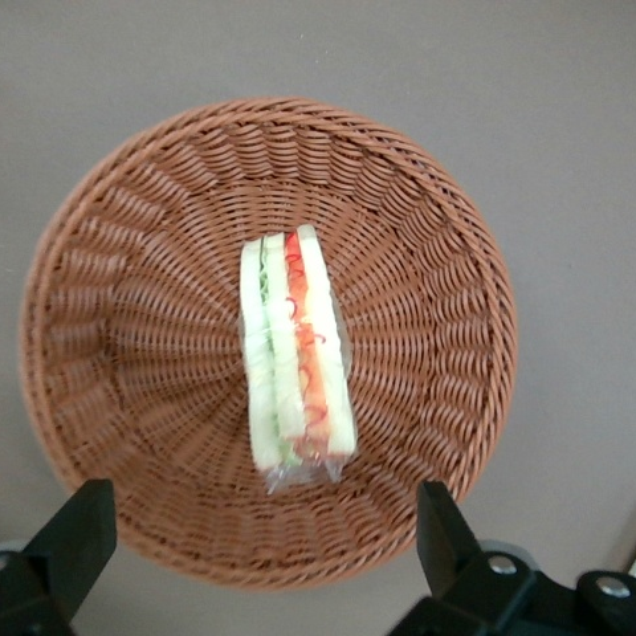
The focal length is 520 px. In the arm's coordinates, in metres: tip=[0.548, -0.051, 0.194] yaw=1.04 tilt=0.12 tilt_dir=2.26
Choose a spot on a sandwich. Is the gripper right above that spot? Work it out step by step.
Sandwich: at (294, 355)
Going straight down, the gripper lands at: (274, 432)
Gap right in the picture ≈ 0.010 m
Gap up in the picture ≈ 0.032 m
Picture right, in the arm's axes = (cos(yaw), sin(yaw)) = (cos(1.04), sin(1.04)) = (0.506, 0.862)
Picture up, in the arm's axes = (-sin(yaw), cos(yaw)) = (-0.862, 0.506)
Move = gap right × picture right + gap up × picture up = 0.010 × (0.506, 0.862) + 0.032 × (-0.862, 0.506) = (-0.023, 0.025) m
New position = tip + move = (0.548, -0.051) + (-0.023, 0.025) = (0.525, -0.026) m
Length of the move = √((-0.023)² + 0.025²) = 0.034 m
Lined up (within 0.02 m)? 0.034 ≥ 0.02, so no
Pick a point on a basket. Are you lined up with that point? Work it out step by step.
Basket: at (121, 333)
Going straight down, the gripper lands at: (274, 432)
Gap right in the picture ≈ -0.103 m
Gap up in the picture ≈ 0.038 m
Picture right, in the arm's axes = (cos(yaw), sin(yaw)) = (cos(1.04), sin(1.04)) = (0.506, 0.862)
Picture up, in the arm's axes = (-sin(yaw), cos(yaw)) = (-0.862, 0.506)
Move = gap right × picture right + gap up × picture up = -0.103 × (0.506, 0.862) + 0.038 × (-0.862, 0.506) = (-0.085, -0.070) m
New position = tip + move = (0.548, -0.051) + (-0.085, -0.070) = (0.463, -0.121) m
Length of the move = √((-0.085)² + (-0.070)²) = 0.110 m
Lined up (within 0.02 m)? 0.110 ≥ 0.02, so no
